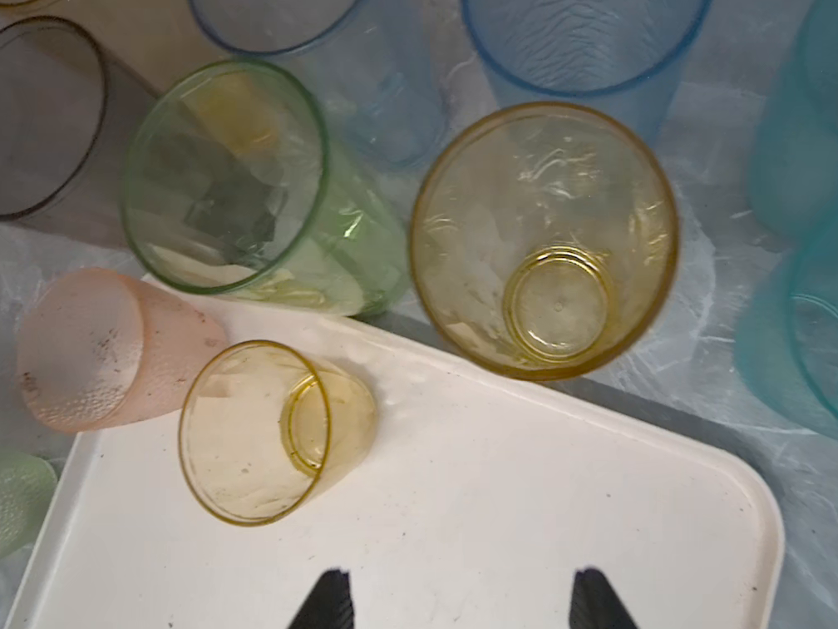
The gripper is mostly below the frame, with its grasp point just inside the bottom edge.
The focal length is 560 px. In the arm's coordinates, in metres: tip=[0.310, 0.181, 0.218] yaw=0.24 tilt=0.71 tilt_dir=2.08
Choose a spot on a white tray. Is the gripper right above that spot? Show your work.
White tray: pixel (509, 487)
Going straight down, the gripper lands at: (553, 470)
Error right in the image: about -0.023 m
Error up in the image: about -0.008 m
Image right, in the arm's axes = (cos(yaw), sin(yaw)) = (cos(0.24), sin(0.24)) = (0.971, 0.238)
Image up, in the arm's axes = (-sin(yaw), cos(yaw)) = (-0.238, 0.971)
Move = error right * image right + error up * image up = -0.023 * (0.971, 0.238) + (-0.008) * (-0.238, 0.971) = (-0.020, -0.013) m
New position = tip + move = (0.310, 0.181) + (-0.020, -0.013) = (0.290, 0.168) m
Length of the move = sqrt((-0.020)^2 + (-0.013)^2) = 0.024 m
Lined up (within 0.02 m)? 0.024 >= 0.02, so no
